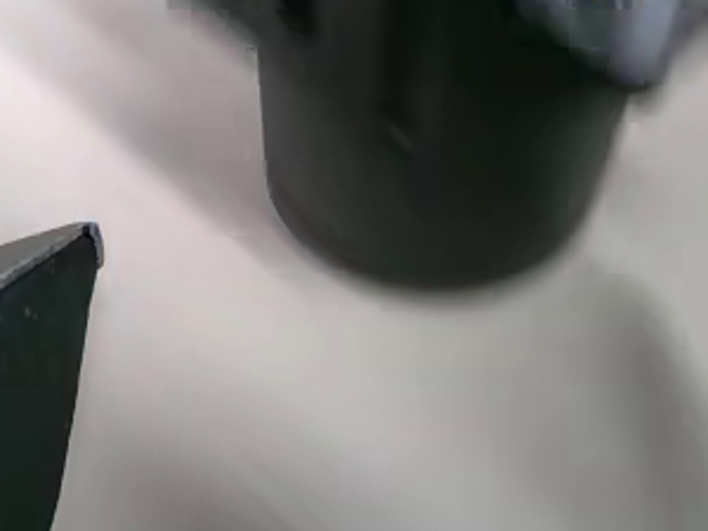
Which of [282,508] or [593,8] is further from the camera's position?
[282,508]

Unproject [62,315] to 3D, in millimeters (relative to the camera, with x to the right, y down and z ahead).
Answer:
(-27, 5, 87)

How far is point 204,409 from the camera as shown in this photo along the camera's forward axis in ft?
0.364

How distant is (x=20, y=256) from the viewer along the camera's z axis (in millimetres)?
84

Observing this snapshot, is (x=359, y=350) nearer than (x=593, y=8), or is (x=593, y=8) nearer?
(x=593, y=8)

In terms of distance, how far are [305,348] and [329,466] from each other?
0.016 m

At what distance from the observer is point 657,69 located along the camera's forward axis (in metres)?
0.073

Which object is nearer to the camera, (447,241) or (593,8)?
(593,8)

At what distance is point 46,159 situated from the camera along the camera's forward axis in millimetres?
134

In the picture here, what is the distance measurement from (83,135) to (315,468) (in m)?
0.062

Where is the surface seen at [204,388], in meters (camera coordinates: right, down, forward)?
(-0.018, 0.015, 0.113)

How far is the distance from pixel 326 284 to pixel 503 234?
0.080 feet

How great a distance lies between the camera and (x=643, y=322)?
0.388 feet

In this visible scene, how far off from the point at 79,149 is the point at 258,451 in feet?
0.180

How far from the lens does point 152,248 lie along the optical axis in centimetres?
12.5

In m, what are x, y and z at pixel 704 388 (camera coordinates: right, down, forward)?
(0.041, 0.014, 0.112)

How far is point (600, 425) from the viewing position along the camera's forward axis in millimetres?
110

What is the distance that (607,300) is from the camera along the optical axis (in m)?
0.121

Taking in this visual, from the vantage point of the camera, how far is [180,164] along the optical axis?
0.133 meters

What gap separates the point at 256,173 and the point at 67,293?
0.049m
